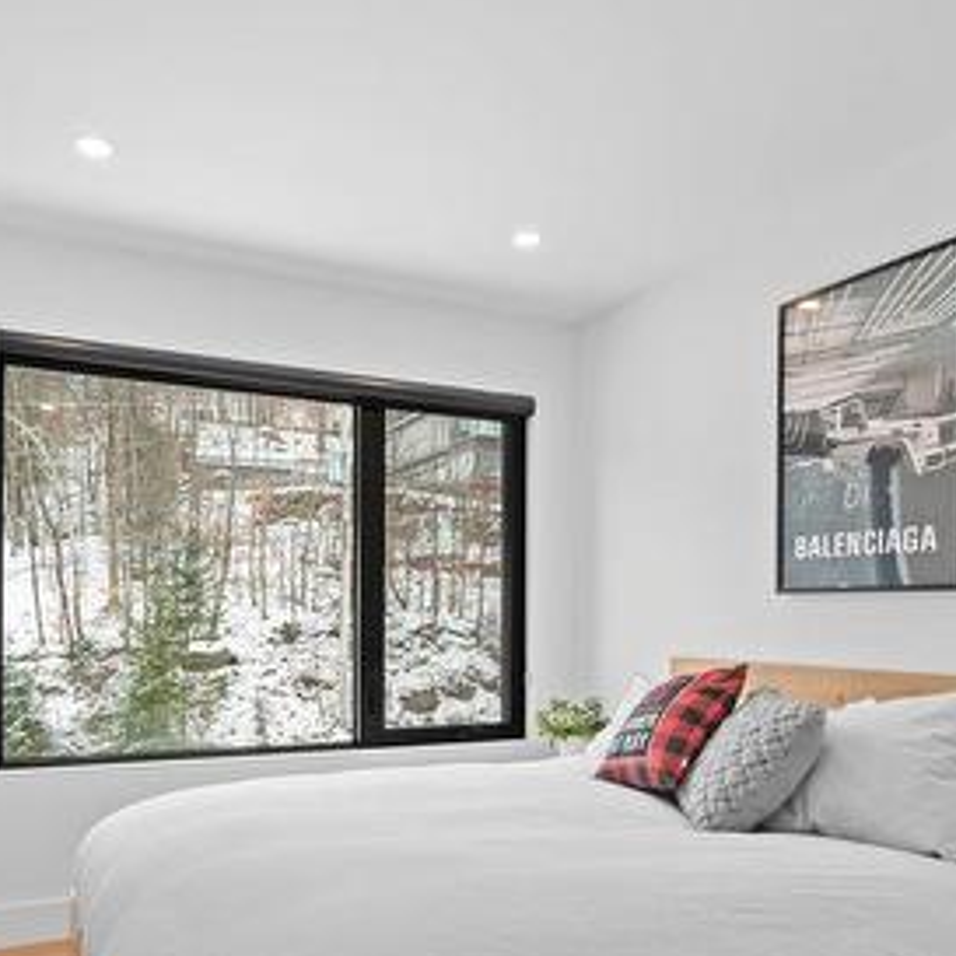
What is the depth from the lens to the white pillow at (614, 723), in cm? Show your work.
Edge pixels: (648, 674), (587, 758)
Physical span across the line of sight ≈ 32.6 cm
Span in pixels = √((648 − 587)² + (758 − 674)²) = 104 px
Focal length ≈ 940 px
Depth = focal length × physical span / span in pixels = 940 × 32.6 / 104 = 294.7 cm
